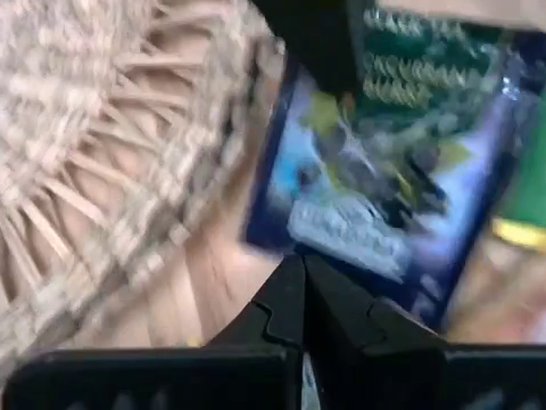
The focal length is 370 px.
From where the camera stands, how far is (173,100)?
133 mm

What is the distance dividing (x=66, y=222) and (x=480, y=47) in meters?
0.142

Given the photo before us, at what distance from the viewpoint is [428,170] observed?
0.333ft

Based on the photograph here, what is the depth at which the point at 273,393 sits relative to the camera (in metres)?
0.036

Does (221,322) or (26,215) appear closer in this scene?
(221,322)

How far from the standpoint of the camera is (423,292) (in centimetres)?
9.8

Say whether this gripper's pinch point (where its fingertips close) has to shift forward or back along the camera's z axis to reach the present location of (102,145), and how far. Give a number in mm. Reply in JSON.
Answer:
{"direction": "forward", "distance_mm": 29}

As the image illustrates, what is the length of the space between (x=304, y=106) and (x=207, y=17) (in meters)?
0.062

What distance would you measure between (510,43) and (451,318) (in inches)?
2.90

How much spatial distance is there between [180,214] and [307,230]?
1.61 inches

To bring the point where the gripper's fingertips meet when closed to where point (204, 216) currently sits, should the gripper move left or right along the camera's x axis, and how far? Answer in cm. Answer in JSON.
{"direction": "left", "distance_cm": 3.2}

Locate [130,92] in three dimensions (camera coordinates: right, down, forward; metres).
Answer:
(-0.054, -0.042, 0.140)

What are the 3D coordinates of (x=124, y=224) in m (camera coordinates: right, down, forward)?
(-0.049, 0.007, 0.122)

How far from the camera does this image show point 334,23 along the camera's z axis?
8.5 centimetres

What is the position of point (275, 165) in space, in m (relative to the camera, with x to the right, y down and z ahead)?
(0.001, -0.012, 0.114)

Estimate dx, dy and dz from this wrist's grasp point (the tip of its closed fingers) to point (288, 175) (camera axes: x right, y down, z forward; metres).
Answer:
(-0.005, -0.027, 0.003)

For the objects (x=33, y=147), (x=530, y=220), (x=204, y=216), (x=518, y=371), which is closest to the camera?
(x=518, y=371)

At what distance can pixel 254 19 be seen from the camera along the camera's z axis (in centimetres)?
13.3

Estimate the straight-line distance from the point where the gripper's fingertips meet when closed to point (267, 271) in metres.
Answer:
0.013

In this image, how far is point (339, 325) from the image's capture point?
6.7 cm

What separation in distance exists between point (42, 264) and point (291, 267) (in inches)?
3.68

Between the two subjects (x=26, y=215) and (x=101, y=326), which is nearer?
(x=101, y=326)

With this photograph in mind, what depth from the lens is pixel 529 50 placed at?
9.7 centimetres

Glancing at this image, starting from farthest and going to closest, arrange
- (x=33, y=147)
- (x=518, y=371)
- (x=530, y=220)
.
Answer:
(x=33, y=147)
(x=530, y=220)
(x=518, y=371)

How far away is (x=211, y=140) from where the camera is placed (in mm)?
122

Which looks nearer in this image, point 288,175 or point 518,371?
point 518,371
